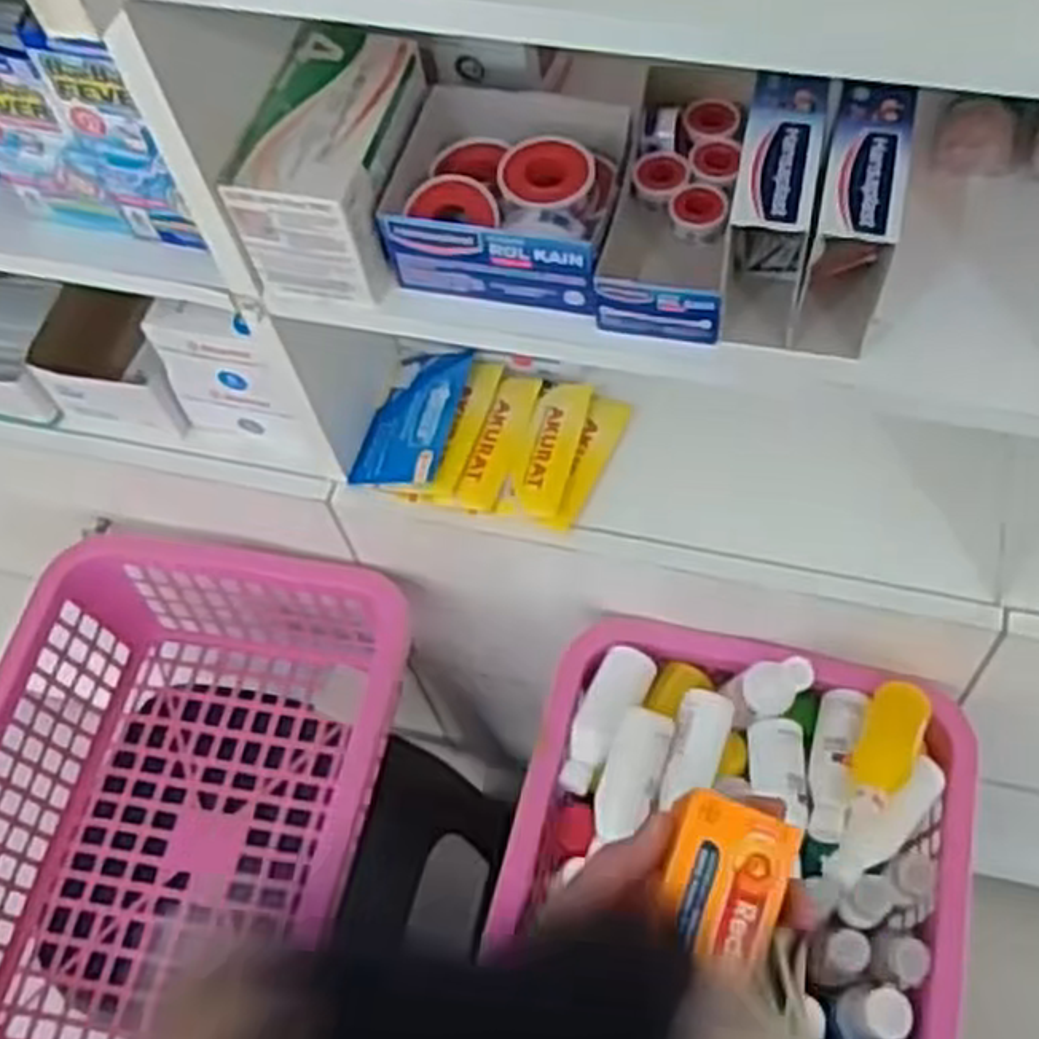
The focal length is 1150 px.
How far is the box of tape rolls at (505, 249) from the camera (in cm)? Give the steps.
Edges: (392, 174), (610, 216)
Real span ≈ 12.8 cm
Apparent span = √((610 - 392)² + (216 - 174)²) = 222 px
Distance from the camera = focal length × real span / apparent span = 1150 × 12.8 / 222 = 66.3 cm
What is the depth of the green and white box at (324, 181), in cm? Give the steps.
Edges: (340, 27), (284, 292)
Real span ≈ 15.6 cm
Apparent span = √((340 - 284)² + (292 - 27)²) = 271 px
Distance from the camera = focal length × real span / apparent span = 1150 × 15.6 / 271 = 66.2 cm
